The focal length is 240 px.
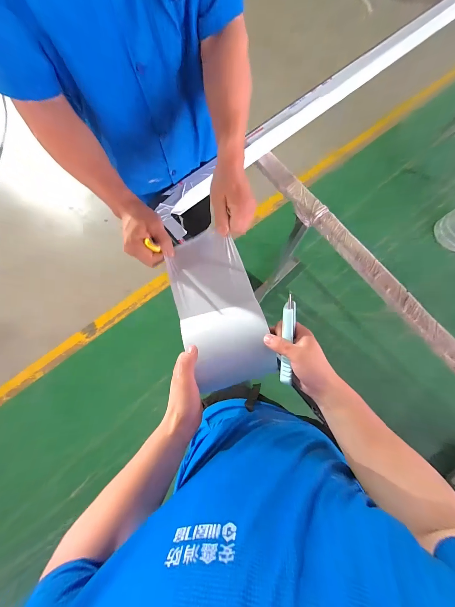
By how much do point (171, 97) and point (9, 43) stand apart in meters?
0.26

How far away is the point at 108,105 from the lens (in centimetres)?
49.0

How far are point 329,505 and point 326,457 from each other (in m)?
0.12

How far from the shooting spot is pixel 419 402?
153.3cm

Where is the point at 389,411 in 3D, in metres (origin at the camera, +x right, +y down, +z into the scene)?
(1.136, 0.760, 1.704)

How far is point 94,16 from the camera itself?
1.258 feet

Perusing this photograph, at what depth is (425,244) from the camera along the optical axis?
1.91m

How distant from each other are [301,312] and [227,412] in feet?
4.31

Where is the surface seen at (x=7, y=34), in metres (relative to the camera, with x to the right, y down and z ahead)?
(-0.331, -0.405, 0.365)

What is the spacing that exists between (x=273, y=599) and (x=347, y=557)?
70mm

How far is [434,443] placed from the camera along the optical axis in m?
1.49

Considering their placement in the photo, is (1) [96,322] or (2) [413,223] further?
(2) [413,223]

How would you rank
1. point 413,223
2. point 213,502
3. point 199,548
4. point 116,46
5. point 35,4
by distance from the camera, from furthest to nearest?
point 413,223 → point 116,46 → point 35,4 → point 213,502 → point 199,548

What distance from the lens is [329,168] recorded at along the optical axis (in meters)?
1.97

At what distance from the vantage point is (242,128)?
450 millimetres

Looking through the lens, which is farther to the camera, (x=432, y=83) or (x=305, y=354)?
(x=432, y=83)

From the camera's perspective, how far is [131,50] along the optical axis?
431mm

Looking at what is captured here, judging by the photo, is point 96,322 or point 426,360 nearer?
point 426,360

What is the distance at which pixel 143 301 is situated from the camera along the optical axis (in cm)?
175.1

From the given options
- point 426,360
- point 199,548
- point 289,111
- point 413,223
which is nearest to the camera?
point 199,548

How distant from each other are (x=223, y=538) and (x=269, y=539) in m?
0.04

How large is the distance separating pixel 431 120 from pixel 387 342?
1.50 m

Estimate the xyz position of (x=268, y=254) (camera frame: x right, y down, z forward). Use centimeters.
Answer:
(27.8, -33.8, 166.3)
